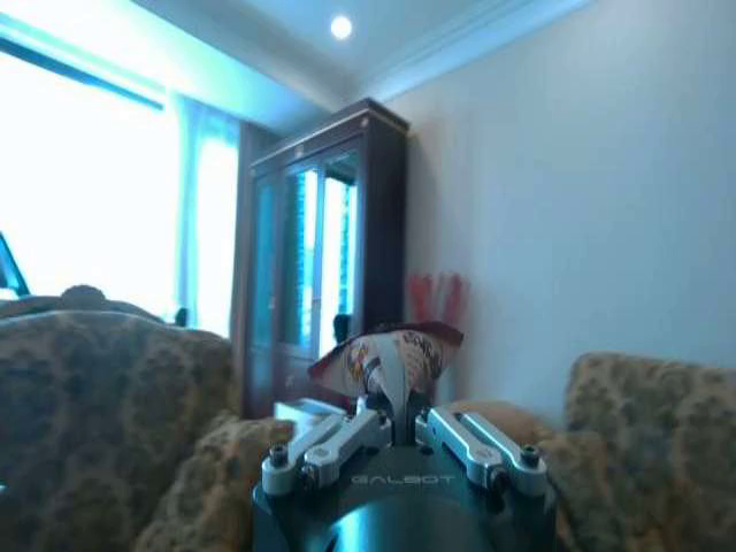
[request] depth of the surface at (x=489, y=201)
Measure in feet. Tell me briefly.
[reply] The surface at (x=489, y=201) sits about 7.2 feet away.
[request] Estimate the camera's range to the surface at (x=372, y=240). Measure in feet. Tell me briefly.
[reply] Close to 7.8 feet.
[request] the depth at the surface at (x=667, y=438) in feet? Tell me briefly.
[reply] Roughly 4.3 feet.
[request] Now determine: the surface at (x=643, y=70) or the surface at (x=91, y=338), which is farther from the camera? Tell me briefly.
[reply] The surface at (x=643, y=70) lies farther out.
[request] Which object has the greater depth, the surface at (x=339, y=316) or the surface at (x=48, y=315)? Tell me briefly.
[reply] The surface at (x=339, y=316).
